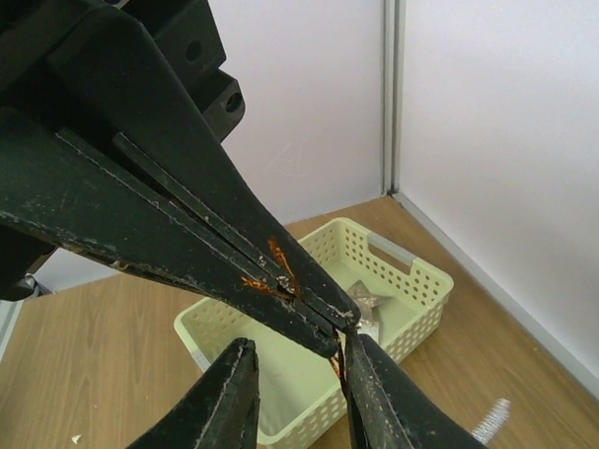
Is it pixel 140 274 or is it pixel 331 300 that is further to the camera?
pixel 140 274

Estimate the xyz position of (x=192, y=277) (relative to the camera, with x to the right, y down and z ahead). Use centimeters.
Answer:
(-2.0, 1.0, 7.3)

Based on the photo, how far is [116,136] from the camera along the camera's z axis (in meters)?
0.073

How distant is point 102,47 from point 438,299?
44.7 cm

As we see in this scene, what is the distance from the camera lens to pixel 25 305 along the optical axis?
65.6cm

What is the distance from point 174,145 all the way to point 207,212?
0.015 m

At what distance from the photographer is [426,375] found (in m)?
0.466

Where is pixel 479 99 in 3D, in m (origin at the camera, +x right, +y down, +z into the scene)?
(0.243, -0.170, 0.519)

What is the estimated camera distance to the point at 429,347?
19.50 inches

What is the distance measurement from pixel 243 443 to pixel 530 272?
0.546m

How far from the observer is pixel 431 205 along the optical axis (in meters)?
0.718

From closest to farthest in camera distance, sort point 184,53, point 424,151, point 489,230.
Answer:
point 184,53 → point 489,230 → point 424,151

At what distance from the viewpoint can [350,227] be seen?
58.8cm

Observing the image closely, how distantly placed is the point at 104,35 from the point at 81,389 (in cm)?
56.6

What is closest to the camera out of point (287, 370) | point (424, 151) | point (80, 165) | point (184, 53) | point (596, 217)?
point (80, 165)

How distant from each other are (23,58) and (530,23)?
1.600 feet

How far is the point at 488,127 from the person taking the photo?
516 millimetres

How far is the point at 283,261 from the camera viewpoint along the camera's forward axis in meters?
0.078

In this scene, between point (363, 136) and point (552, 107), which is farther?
point (363, 136)

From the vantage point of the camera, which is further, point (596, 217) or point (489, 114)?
point (489, 114)

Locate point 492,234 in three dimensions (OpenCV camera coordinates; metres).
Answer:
(0.288, 0.015, 0.572)

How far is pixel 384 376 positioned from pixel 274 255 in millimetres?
30

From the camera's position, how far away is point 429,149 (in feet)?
2.203
